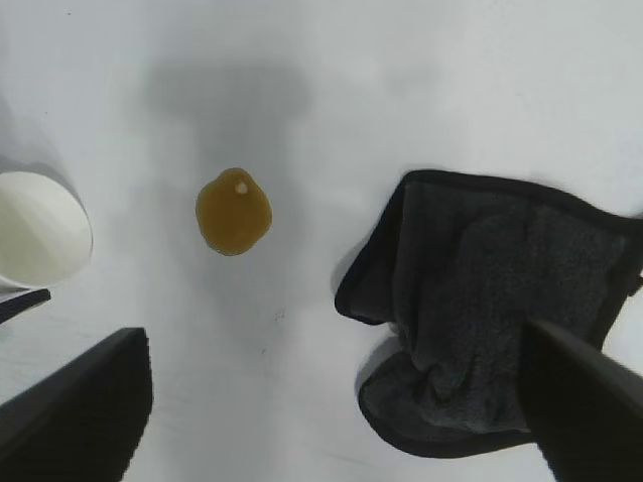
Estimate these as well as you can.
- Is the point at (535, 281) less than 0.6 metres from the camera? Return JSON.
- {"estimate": true}
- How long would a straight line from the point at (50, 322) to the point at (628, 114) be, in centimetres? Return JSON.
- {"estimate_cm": 32.5}
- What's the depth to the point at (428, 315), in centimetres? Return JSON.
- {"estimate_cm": 21.1}
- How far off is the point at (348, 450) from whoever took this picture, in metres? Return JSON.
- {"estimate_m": 0.260}
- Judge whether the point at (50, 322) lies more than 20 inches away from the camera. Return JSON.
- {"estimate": false}
